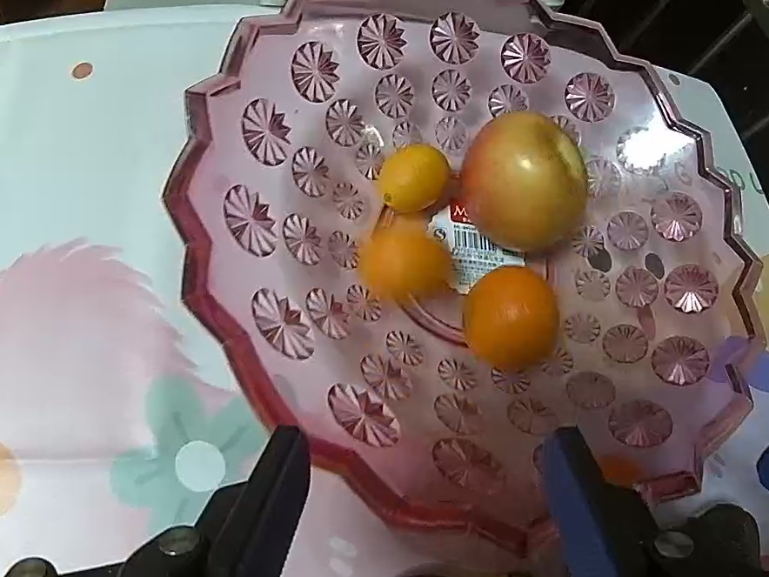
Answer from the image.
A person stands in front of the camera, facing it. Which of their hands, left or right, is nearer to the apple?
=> Left.
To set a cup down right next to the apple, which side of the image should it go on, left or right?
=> Right.
